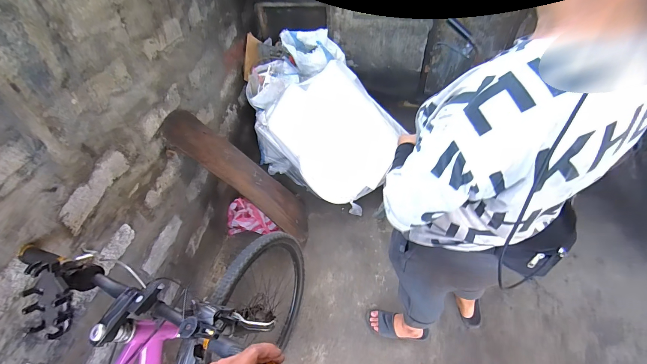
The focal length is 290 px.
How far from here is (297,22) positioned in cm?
216.3

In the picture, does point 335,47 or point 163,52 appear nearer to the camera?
point 163,52

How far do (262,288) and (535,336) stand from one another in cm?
124.2

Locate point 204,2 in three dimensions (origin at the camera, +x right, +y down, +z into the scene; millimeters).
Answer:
(-593, -891, 1425)

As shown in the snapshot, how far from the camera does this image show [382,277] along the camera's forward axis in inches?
58.90

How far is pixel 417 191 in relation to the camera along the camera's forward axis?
19.37 inches

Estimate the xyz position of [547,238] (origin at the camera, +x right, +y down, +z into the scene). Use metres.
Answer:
(0.460, 0.117, 0.588)

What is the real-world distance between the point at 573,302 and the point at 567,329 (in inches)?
5.91

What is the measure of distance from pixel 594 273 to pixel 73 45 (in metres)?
2.319

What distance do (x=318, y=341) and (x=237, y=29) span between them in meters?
1.859

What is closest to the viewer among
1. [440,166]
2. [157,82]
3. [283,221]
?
[440,166]

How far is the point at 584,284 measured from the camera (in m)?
1.415

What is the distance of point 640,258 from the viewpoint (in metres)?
1.470

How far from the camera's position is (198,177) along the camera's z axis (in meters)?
1.459

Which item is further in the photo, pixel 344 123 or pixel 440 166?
pixel 344 123

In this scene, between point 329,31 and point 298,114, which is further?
point 329,31

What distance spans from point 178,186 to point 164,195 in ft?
0.332

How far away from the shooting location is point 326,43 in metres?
1.950

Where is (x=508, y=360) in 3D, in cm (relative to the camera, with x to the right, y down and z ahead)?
(79.2, 76.4, 122.4)

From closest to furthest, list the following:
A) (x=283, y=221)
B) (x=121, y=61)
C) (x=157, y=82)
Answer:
(x=121, y=61) < (x=157, y=82) < (x=283, y=221)

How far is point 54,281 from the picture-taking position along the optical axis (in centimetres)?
55.8

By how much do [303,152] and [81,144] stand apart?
1095 millimetres

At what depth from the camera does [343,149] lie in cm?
178.7
